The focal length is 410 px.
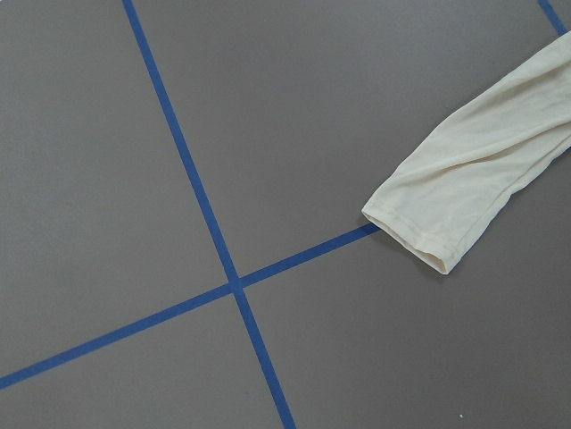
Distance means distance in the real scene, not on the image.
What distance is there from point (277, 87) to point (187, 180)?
0.132m

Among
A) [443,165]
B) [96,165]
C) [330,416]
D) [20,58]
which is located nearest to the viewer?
[330,416]

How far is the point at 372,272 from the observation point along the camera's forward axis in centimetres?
38.6

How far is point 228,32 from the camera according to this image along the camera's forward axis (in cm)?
44.0

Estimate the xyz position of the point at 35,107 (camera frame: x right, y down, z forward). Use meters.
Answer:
(-0.265, -0.115, 0.437)

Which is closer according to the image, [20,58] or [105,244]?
[105,244]

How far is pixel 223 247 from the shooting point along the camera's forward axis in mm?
398

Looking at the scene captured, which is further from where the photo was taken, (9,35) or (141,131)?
(9,35)

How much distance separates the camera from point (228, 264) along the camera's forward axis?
1.294 feet

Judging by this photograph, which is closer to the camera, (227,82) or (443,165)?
(443,165)

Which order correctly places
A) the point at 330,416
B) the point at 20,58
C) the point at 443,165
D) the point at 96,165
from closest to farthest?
the point at 330,416
the point at 443,165
the point at 96,165
the point at 20,58

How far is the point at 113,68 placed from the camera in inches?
17.32

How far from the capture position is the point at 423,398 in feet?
1.190

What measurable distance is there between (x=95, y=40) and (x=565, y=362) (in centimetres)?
55.8

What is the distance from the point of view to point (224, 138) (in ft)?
1.373

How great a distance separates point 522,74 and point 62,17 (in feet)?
1.595

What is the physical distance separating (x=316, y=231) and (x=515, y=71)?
253 mm

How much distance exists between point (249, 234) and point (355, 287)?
0.111 meters

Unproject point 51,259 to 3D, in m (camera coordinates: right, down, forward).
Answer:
(-0.229, 0.042, 0.404)

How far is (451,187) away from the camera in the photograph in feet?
1.280

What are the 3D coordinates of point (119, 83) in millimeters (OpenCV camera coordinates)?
(-175, -140, 436)

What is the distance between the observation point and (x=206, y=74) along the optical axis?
17.02 inches

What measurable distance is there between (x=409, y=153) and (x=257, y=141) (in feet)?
0.494
